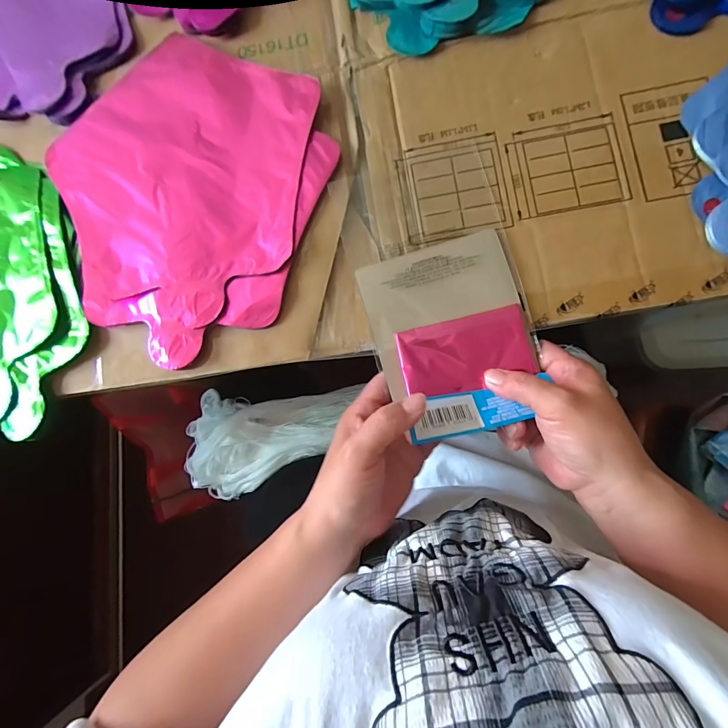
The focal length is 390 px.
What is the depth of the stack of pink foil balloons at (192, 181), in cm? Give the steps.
Edge pixels: (179, 35), (179, 369)
Real size ≈ 28.4 cm
Apparent size = 369 − 35 = 334 px
Distance from the camera = focal length × real size / apparent size = 390 × 28.4 / 334 = 33.2 cm
